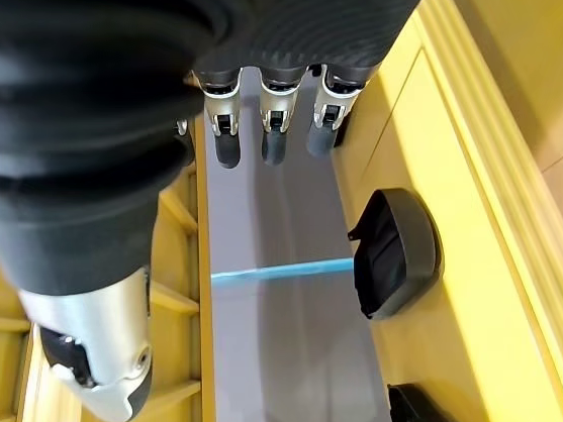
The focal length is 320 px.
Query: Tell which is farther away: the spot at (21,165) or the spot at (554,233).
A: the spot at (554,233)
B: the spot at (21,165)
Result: A
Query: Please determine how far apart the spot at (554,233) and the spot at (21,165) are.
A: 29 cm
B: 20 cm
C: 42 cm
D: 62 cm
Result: A
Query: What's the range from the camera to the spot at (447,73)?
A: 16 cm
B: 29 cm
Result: B
